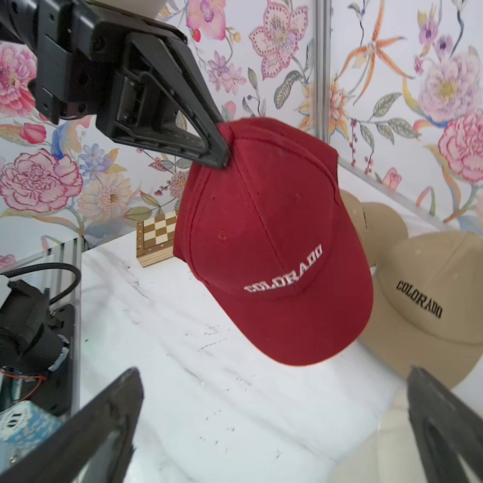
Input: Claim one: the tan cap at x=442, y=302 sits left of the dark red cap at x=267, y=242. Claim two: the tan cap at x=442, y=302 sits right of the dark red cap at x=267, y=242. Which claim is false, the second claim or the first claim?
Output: The first claim.
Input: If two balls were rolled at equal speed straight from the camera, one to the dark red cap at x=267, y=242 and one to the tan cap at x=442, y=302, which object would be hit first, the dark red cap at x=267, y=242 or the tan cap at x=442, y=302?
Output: The dark red cap.
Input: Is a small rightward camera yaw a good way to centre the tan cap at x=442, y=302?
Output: Yes.
